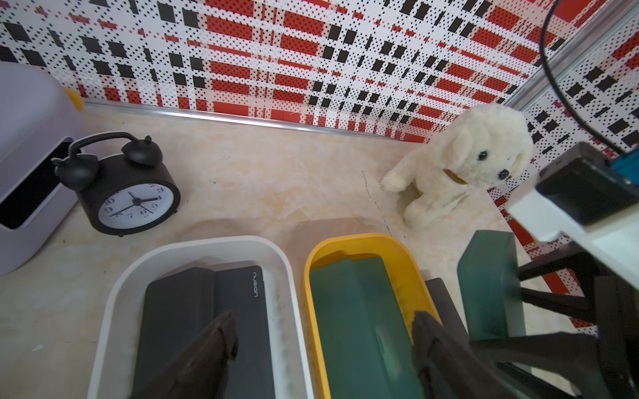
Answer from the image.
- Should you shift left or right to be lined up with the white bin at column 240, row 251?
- left
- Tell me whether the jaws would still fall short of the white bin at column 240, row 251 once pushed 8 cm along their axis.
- yes
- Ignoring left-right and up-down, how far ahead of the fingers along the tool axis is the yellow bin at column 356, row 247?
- Approximately 19.2 cm.
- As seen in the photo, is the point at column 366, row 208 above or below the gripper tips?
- The point at column 366, row 208 appears above the gripper tips in the photo.
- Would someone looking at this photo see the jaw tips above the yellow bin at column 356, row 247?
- No.
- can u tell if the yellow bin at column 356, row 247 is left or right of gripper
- Looks like right.
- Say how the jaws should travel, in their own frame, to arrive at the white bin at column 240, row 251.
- The TCP reaches the white bin at column 240, row 251 after a tool-frame translation of 9.8 cm to the left, 8.6 cm down and 14.8 cm forward.
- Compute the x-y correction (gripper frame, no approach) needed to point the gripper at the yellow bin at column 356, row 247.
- Move the gripper 4.7 cm to the right and 11.5 cm down.
